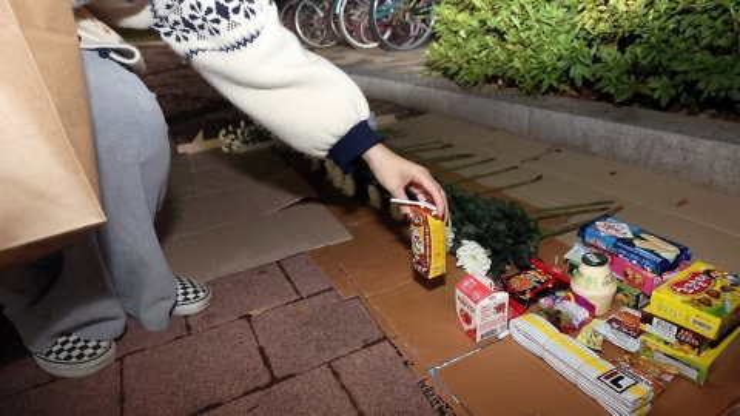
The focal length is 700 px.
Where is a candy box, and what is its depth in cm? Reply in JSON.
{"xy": [634, 244], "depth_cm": 147.3}
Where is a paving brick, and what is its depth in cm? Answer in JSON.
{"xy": [313, 332], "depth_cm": 145.5}
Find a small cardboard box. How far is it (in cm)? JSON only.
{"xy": [481, 308], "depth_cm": 132.4}
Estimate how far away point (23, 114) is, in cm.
84.6
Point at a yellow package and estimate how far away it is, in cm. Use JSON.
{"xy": [427, 242], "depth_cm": 134.5}
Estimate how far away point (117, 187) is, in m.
1.334
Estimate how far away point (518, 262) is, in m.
1.565
